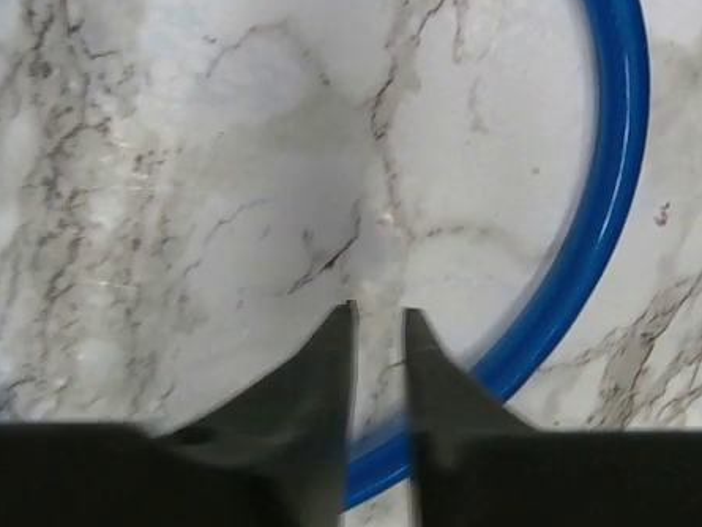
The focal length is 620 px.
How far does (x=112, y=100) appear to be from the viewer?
0.146m

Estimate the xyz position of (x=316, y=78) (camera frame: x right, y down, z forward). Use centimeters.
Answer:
(-0.8, -4.5, 14.9)

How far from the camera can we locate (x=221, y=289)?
6.61 inches

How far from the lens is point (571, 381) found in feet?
0.639

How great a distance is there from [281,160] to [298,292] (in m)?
0.037

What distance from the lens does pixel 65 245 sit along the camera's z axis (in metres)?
0.158

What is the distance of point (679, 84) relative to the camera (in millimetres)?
160

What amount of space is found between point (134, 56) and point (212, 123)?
2.2 cm

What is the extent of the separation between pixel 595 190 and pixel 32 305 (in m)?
0.152

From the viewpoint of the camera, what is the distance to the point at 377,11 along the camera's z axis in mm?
145

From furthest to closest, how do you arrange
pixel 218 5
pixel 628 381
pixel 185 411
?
pixel 628 381
pixel 218 5
pixel 185 411

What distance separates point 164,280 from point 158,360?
0.024 metres

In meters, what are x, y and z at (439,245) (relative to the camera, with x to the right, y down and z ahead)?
(0.025, -0.005, 0.170)

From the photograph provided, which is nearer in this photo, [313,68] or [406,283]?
[313,68]

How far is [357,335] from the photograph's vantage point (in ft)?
0.586

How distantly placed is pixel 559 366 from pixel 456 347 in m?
0.095

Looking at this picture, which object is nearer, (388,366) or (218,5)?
(218,5)

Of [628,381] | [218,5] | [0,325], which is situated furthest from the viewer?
[628,381]

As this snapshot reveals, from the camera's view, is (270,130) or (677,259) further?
(677,259)

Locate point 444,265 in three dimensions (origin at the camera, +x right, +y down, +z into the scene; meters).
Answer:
(0.026, 0.001, 0.173)

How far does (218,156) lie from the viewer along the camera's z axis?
154mm

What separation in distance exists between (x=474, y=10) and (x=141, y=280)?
108 millimetres

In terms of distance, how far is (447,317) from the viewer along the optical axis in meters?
0.180
